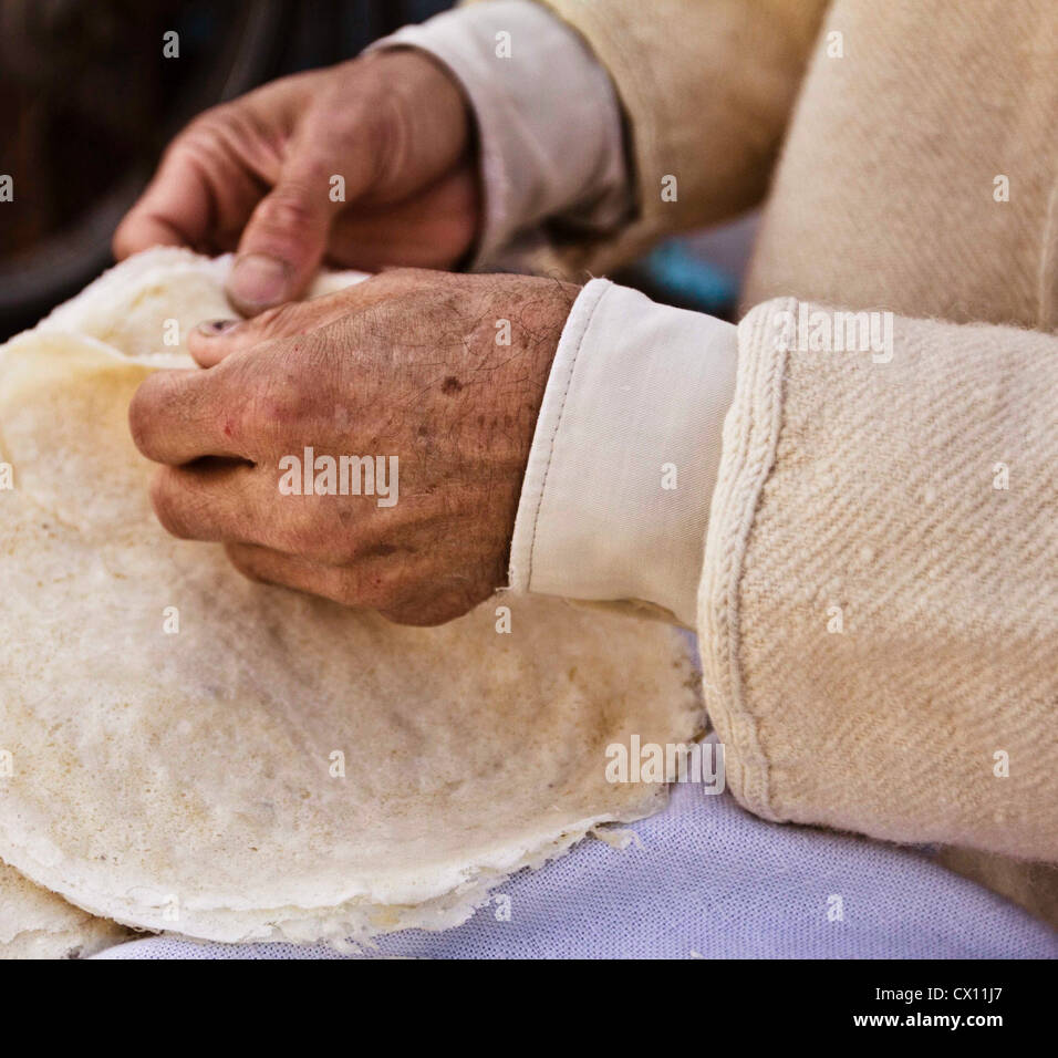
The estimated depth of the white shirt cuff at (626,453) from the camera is 0.520m.
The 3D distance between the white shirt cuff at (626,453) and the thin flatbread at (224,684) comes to 0.146m.
